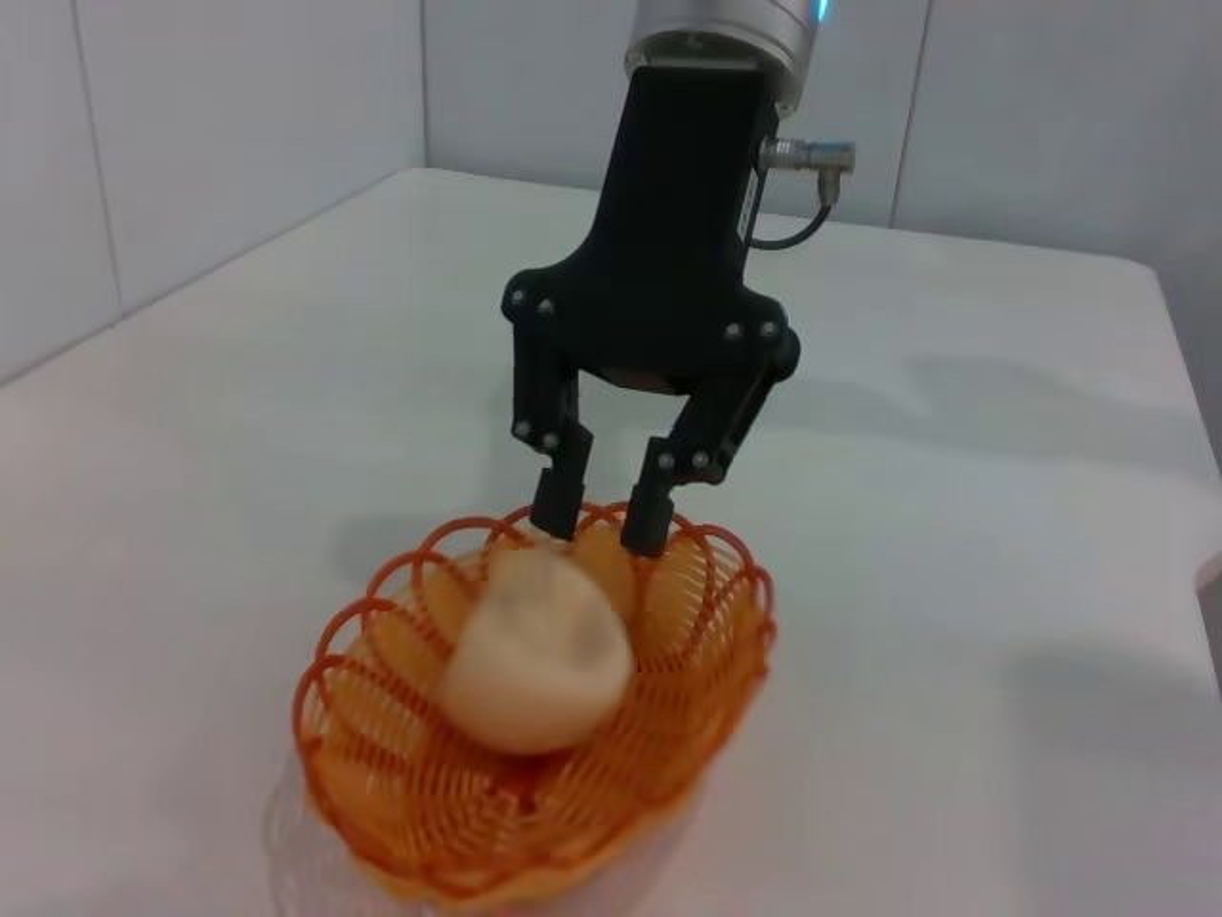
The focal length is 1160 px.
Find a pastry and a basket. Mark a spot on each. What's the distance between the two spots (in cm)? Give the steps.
Pastry: pixel (537, 652), depth ≈ 35.2 cm
Basket: pixel (736, 640), depth ≈ 38.7 cm
Difference across the image ≈ 6.4 cm
Depth difference = 38.7 - 35.2 = 3.5 cm
Straight-line distance = √(difference across the image² + depth difference²) = √(6.4² + 3.5²) = 7.3 cm
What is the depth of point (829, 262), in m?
0.824
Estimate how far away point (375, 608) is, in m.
0.386
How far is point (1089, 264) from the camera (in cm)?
83.8
